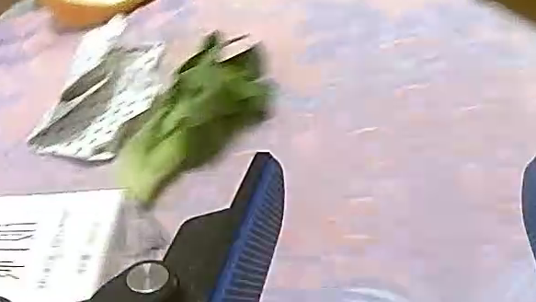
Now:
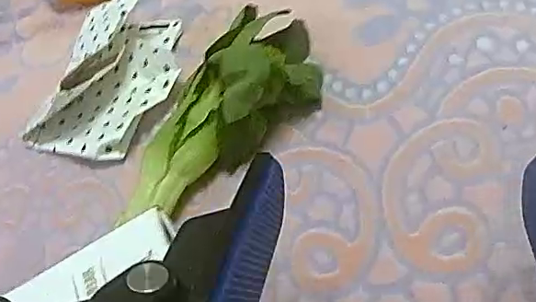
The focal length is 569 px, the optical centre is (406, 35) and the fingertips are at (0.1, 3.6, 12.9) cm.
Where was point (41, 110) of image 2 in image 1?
[44, 119]
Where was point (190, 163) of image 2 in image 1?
[162, 162]
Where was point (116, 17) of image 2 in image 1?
[107, 40]
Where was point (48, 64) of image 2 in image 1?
[50, 80]
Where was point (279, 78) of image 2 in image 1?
[230, 93]
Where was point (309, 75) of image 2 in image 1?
[256, 90]
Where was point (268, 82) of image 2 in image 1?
[220, 96]
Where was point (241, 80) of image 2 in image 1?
[200, 94]
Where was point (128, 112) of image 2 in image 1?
[116, 121]
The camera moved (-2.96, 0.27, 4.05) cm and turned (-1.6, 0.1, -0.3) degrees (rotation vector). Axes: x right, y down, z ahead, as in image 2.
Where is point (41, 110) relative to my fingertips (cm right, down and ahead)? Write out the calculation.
Same point in image 1: (44, 119)
Lens distortion: too large to triangulate
Depth: about 22.9 cm
Right of the camera: about -17.4 cm
Down from the camera: about 3.6 cm
Offset = (right, down, depth) - fingertips = (-17.4, 3.6, 22.9) - (0.1, 3.6, 12.9) = (-17.5, 0.0, 10.0) cm
Between the fingers? no
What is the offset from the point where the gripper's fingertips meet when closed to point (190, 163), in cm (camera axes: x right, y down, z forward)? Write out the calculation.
Same point in image 1: (162, 162)
Lens distortion: too large to triangulate
Depth: about 19.0 cm
Right of the camera: about -7.8 cm
Down from the camera: about 4.6 cm
Offset = (right, down, depth) - fingertips = (-7.8, 4.6, 19.0) - (0.1, 3.6, 12.9) = (-7.9, 1.0, 6.1) cm
Between the fingers? no
